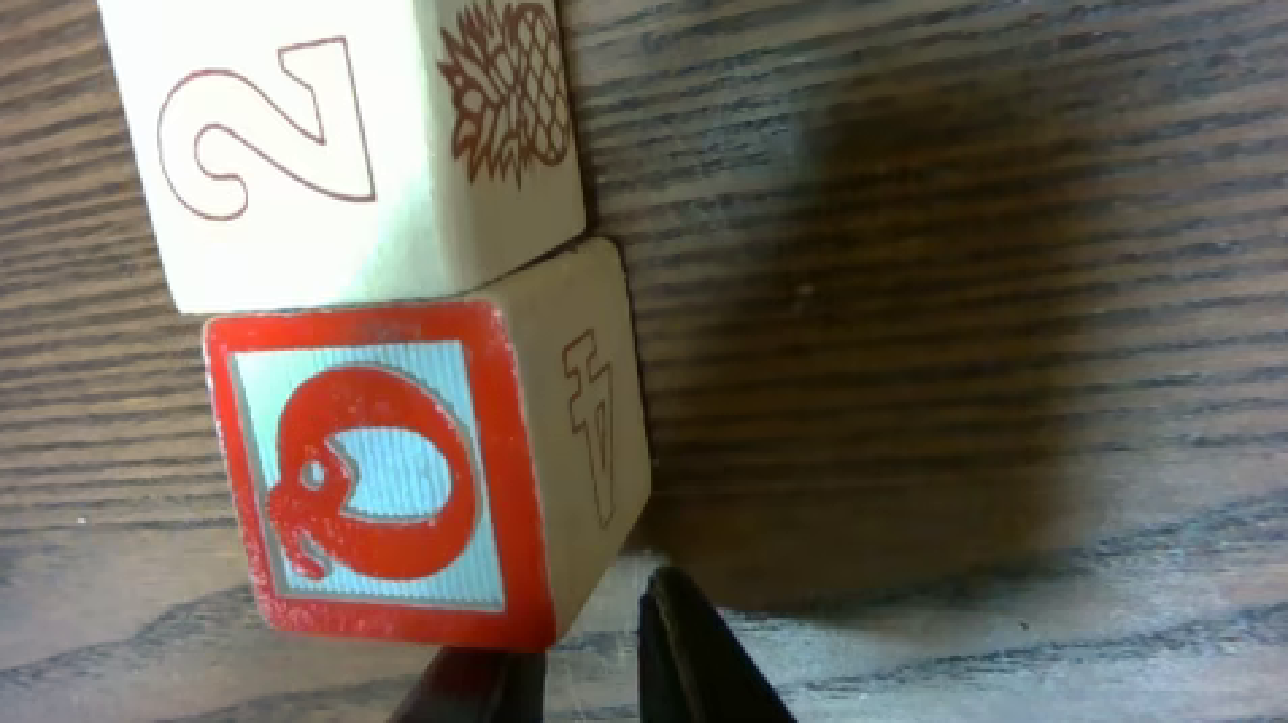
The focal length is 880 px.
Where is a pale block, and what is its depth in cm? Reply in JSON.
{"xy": [333, 25], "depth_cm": 6.3}
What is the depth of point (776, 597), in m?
0.099
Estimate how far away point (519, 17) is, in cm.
7.7
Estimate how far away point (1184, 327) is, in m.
0.079
